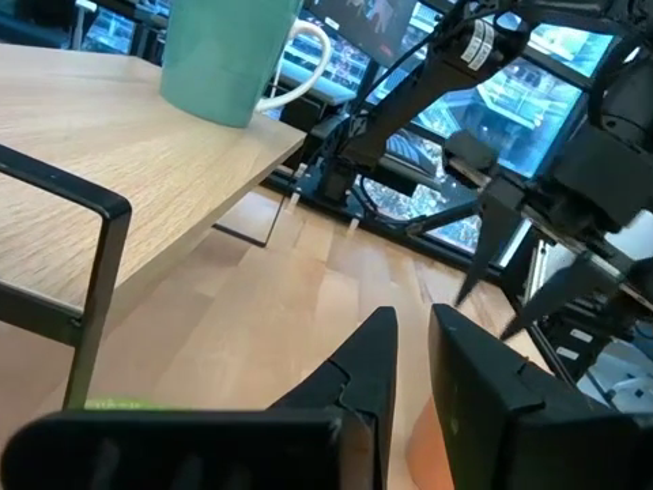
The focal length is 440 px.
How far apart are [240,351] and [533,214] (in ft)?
0.818

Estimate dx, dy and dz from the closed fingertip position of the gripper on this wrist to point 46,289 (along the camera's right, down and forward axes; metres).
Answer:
(-0.097, -0.008, 0.019)

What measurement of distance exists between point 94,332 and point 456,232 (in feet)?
2.524

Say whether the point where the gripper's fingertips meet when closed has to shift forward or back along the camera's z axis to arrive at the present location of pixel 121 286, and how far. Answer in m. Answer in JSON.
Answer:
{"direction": "forward", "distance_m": 0.036}

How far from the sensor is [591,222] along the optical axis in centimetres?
26.3

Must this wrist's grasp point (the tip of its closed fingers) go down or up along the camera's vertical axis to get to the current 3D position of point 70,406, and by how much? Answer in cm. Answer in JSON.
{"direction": "down", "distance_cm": 2.8}

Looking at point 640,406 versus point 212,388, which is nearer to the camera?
point 212,388

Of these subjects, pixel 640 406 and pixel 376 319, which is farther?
pixel 640 406

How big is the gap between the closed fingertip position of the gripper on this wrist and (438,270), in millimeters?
668

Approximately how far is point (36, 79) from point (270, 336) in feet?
0.819

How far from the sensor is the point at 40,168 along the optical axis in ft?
0.372

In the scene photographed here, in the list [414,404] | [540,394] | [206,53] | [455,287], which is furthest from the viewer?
[455,287]

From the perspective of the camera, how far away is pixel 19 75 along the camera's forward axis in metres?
0.281

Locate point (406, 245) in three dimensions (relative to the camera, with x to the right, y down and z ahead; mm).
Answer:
(145, 2, 788)

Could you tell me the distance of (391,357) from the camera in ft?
0.248

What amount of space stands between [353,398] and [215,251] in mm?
457

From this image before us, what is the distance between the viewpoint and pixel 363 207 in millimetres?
791

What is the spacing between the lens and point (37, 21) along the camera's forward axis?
2.765 m

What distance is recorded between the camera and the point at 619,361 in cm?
322.5

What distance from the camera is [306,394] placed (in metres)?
0.063

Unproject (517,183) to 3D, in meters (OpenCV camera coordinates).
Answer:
(0.128, -0.041, 0.283)

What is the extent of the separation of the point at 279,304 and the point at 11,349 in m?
0.221

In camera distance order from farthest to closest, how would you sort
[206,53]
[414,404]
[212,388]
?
[414,404]
[206,53]
[212,388]

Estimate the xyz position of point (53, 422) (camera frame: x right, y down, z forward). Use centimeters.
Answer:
(-2.1, 1.4, 3.7)

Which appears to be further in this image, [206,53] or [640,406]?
[640,406]

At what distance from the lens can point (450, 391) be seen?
8.1 cm

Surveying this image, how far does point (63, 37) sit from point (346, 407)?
3.352m
